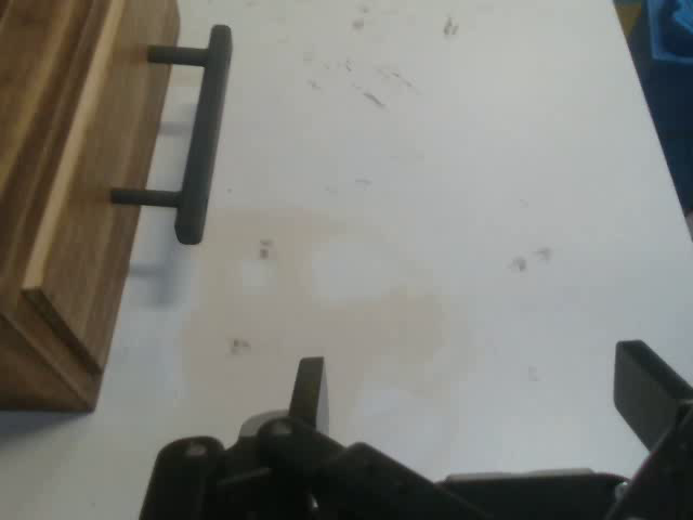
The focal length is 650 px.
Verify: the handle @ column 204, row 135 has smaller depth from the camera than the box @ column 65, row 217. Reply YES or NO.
NO
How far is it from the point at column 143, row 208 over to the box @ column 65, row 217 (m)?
0.140 m
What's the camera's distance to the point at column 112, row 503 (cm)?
36.9 cm
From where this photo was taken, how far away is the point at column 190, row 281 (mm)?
444 mm
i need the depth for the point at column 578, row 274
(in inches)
17.9 in
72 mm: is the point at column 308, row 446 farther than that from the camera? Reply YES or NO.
YES
